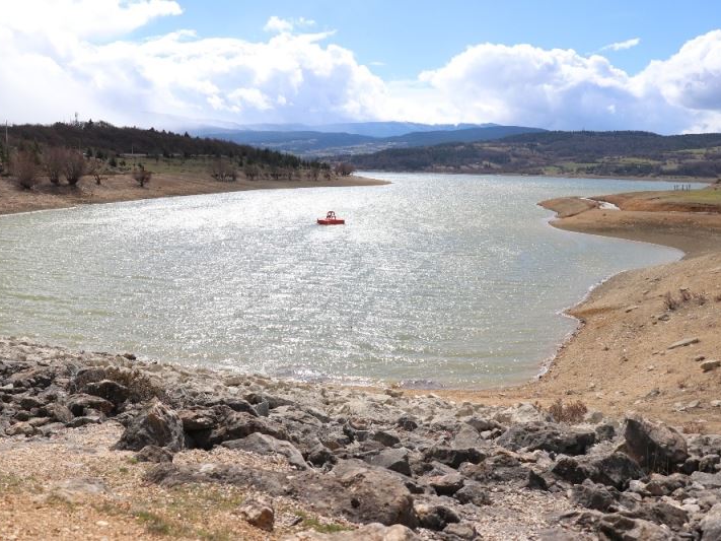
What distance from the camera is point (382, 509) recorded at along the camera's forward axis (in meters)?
7.52

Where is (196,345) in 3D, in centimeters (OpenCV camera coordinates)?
(-541, 247, 2178)

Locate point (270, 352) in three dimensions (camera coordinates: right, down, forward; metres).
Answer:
(-2.88, 2.62, 21.12)

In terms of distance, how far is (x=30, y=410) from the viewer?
38.7 feet

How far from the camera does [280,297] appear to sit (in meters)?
28.6

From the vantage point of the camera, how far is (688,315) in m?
22.3

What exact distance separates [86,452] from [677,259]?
40761 mm

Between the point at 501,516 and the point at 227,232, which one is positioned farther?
the point at 227,232

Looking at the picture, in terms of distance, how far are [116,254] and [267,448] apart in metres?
34.1

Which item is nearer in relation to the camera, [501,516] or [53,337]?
[501,516]

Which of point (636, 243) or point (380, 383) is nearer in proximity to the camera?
point (380, 383)

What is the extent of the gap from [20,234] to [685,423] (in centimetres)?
4935

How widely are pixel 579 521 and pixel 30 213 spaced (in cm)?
7137

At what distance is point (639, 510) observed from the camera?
26.2ft

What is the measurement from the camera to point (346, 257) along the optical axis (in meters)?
40.5

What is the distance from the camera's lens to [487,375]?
1990 centimetres

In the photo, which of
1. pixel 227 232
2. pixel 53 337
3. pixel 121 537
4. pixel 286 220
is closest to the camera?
pixel 121 537

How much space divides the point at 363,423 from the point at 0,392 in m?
7.04

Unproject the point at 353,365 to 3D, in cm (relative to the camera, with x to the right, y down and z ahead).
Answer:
(-22, 291, 2019)

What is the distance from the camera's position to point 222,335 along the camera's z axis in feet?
75.1

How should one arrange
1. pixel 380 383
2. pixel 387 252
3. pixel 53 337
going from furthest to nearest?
pixel 387 252 → pixel 53 337 → pixel 380 383

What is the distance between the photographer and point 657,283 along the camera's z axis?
96.1 ft

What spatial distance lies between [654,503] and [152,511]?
6013mm
